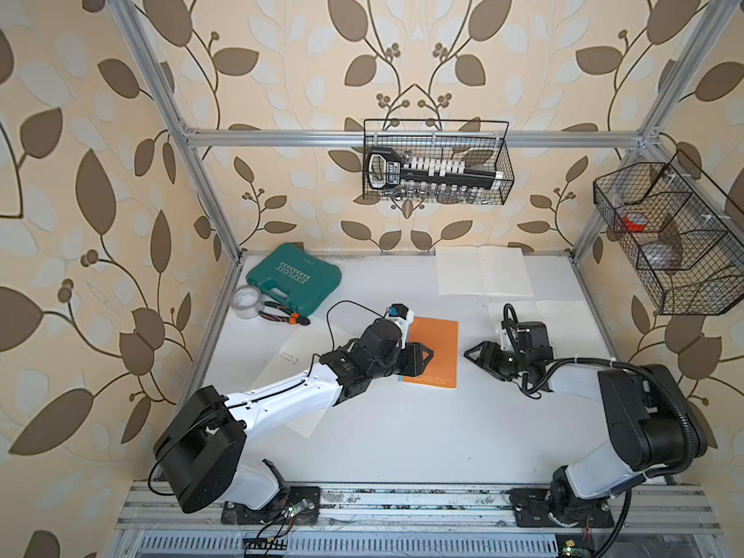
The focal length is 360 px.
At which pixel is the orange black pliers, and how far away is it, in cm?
(293, 318), 105.3 cm
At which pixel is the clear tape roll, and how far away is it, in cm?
(247, 301), 110.3 cm
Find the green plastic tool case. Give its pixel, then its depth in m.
(288, 276), 1.106 m
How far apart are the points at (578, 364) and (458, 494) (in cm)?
38.6
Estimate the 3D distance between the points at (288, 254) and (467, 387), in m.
0.704
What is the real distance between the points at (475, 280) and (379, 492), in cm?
67.1
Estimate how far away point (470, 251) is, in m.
1.236
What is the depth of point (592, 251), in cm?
119.9
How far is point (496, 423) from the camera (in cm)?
89.8
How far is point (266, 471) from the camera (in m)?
0.639
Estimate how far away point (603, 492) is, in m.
0.604
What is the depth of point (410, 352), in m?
0.724
